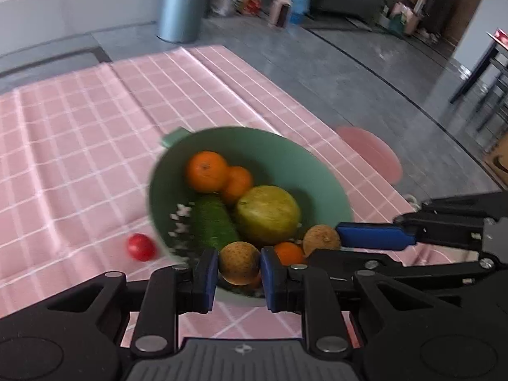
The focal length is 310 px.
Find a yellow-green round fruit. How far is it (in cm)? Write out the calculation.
Position in the image: (268, 214)
Endpoints: (258, 186), (277, 243)
Size in pixels = √((277 - 258)² + (243 - 186)²) = 60 px
Physical size ≈ 6.0 cm
Distance from the camera = focal length × physical size / size in pixels = 310 × 6.0 / 60 = 31.0 cm
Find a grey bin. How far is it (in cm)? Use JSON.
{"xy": [184, 4], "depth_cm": 134.2}
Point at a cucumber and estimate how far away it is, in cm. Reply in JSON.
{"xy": [215, 221], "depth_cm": 27.0}
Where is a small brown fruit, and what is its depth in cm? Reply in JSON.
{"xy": [239, 262], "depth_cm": 14.0}
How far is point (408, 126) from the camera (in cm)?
152.9
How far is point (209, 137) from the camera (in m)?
0.320
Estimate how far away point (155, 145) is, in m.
0.396
